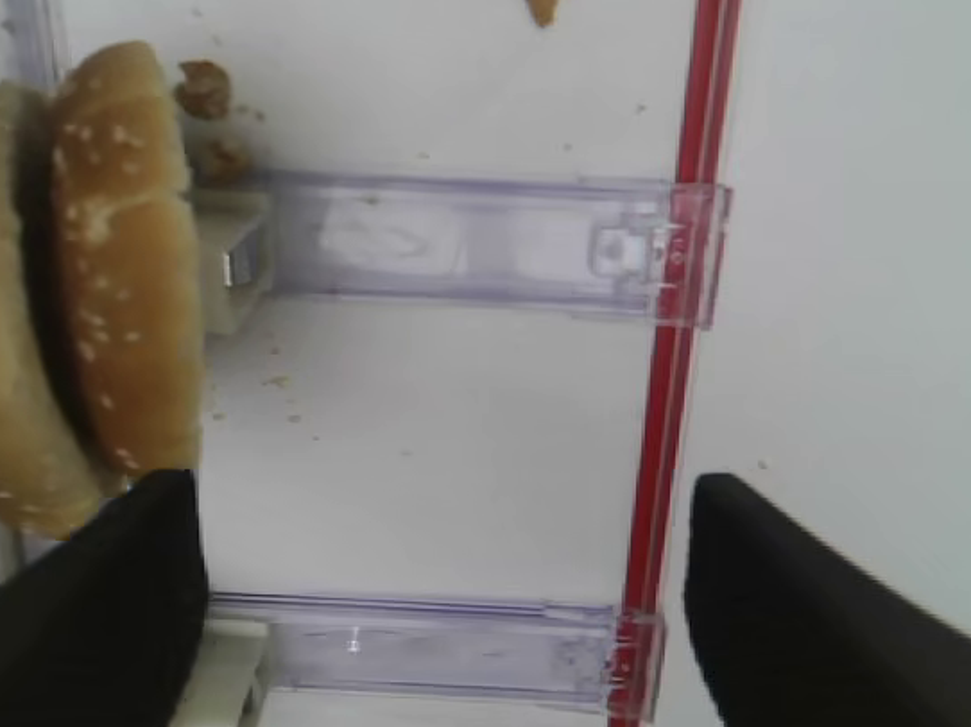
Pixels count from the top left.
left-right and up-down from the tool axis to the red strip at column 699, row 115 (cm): 6.3 right and 3.7 up
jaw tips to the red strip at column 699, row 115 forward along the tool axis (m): 0.119
